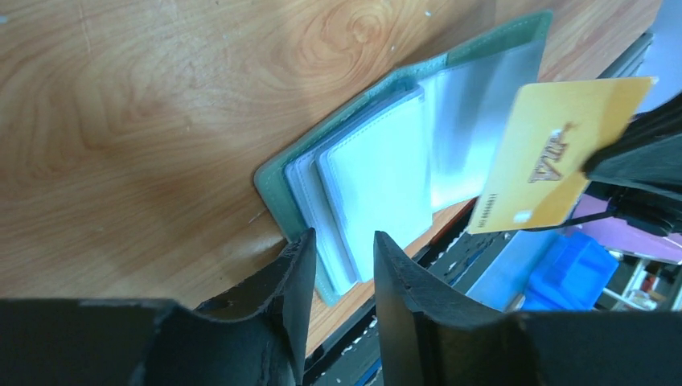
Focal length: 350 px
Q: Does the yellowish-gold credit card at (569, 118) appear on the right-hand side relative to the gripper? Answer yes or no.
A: yes
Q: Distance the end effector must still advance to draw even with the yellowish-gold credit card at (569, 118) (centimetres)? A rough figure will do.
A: 3cm
